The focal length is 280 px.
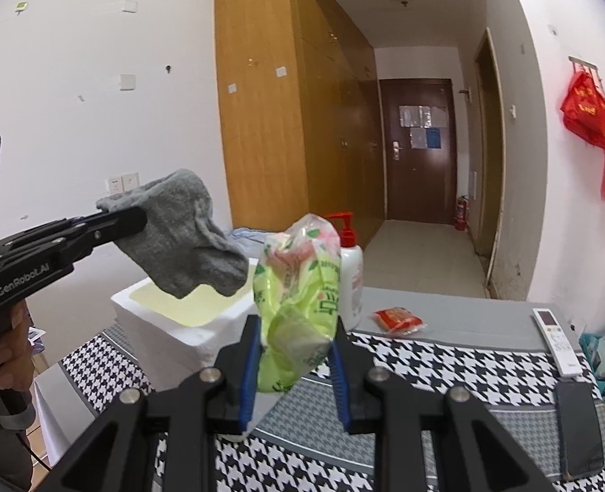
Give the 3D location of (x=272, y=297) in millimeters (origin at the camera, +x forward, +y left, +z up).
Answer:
(119, 13, -23)

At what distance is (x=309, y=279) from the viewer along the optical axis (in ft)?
0.384

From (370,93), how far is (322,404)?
3316mm

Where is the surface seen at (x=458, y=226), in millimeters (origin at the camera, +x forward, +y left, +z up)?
(3218, -2082, 270)

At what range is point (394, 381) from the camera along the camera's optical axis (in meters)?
0.074

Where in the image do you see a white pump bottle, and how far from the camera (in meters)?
(351, 279), 0.416 meters

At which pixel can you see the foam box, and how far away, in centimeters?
(168, 328), 21.5 centimeters

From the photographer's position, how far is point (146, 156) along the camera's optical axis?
1.177 meters

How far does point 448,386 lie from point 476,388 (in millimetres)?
43

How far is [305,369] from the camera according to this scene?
0.101 meters

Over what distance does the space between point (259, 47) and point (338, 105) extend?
2.561 feet

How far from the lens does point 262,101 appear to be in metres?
1.435

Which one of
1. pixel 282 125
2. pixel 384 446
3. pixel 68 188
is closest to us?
pixel 384 446

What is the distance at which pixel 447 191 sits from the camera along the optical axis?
334.4 centimetres

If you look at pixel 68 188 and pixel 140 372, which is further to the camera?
pixel 68 188

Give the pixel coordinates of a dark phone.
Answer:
(581,428)

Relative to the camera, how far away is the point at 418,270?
2.266m

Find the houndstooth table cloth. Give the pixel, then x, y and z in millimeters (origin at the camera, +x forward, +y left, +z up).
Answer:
[449,364], at (338, -221, -174)

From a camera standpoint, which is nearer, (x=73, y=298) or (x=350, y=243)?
(x=350, y=243)

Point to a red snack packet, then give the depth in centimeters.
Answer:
(398,320), 42.1 centimeters

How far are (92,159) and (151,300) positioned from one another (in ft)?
3.460

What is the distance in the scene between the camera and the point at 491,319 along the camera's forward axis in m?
0.411

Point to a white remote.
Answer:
(558, 341)
